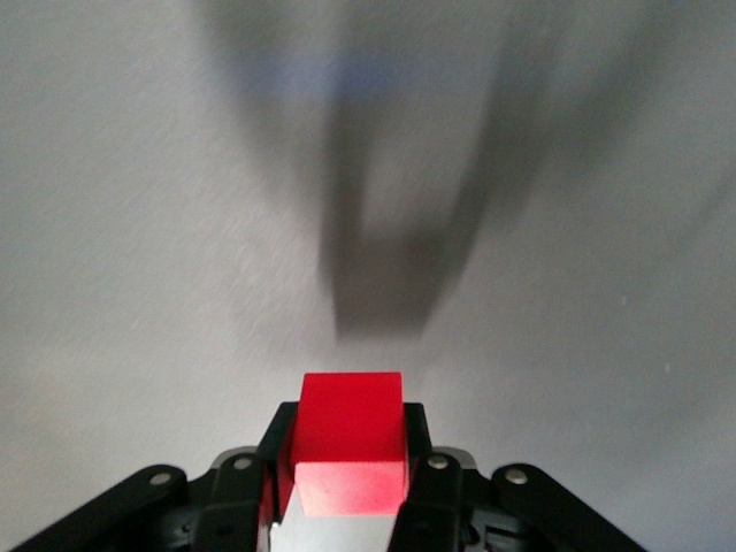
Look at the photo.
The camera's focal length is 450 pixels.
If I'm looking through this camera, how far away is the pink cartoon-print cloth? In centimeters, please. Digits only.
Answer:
No pink cartoon-print cloth in this image.
What distance separates the point at (679, 221) from the camera? In centimeters, please. Digits only.
Answer:
16.2
Locate a red cube and estimate the distance from the camera (centimeters).
Answer:
(347, 431), 13.8 centimeters
Which has the lower depth value, the point at (446, 317) or the point at (398, 196)?
Answer:
point at (398, 196)
